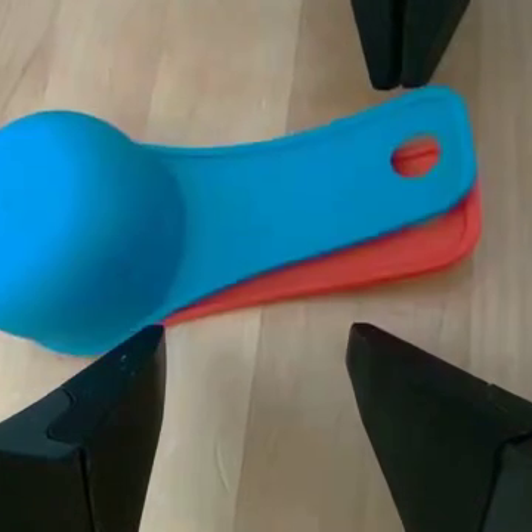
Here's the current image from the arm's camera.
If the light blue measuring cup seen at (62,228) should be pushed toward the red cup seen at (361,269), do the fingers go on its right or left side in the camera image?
left
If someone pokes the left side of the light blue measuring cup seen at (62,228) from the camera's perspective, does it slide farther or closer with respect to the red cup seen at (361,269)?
closer
